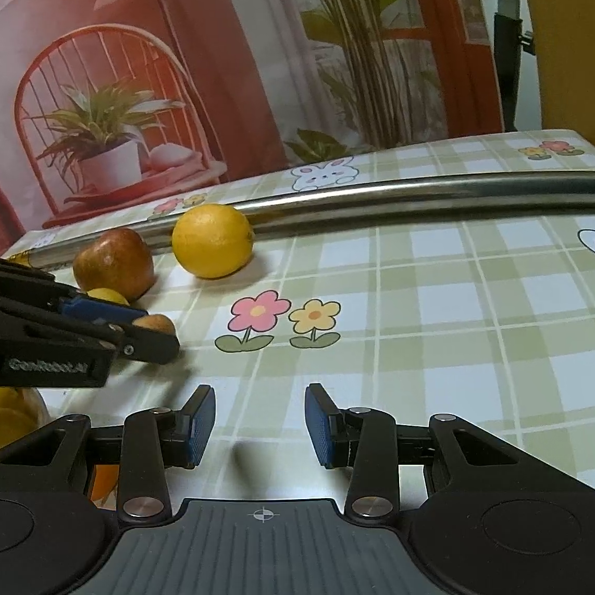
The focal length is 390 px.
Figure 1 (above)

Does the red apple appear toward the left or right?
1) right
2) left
2) left
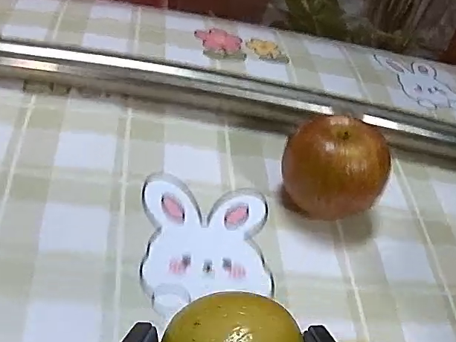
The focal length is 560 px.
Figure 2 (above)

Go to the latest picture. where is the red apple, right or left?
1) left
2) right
2) right
